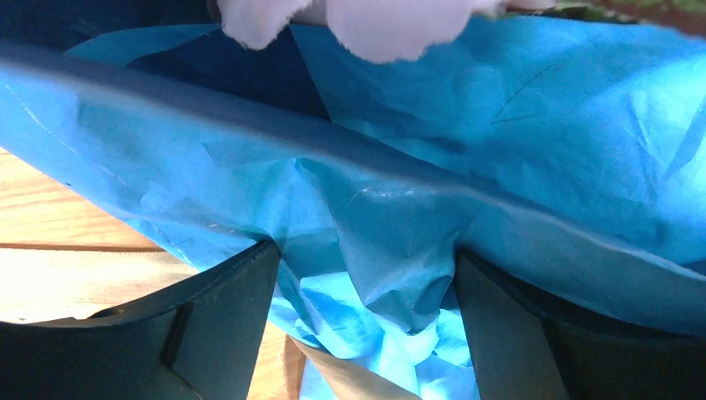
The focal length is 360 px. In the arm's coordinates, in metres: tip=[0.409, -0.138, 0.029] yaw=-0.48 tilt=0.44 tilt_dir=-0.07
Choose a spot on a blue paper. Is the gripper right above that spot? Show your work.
Blue paper: at (540, 121)
Going straight down, the gripper lands at: (357, 248)
Error right in the image ≈ 0.051 m
Error up in the image ≈ 0.059 m
Image right, in the arm's axes = (cos(yaw), sin(yaw)) = (cos(-0.48), sin(-0.48)) = (0.887, -0.462)
Image up, in the arm's axes = (-sin(yaw), cos(yaw)) = (0.462, 0.887)
Move = error right * image right + error up * image up = 0.051 * (0.887, -0.462) + 0.059 * (0.462, 0.887) = (0.072, 0.029) m
Target = tip + move = (0.409, -0.138) + (0.072, 0.029) = (0.481, -0.109) m
Length of the move = sqrt(0.072^2 + 0.029^2) = 0.078 m
Lined up (within 0.02 m)? 0.078 >= 0.02, so no
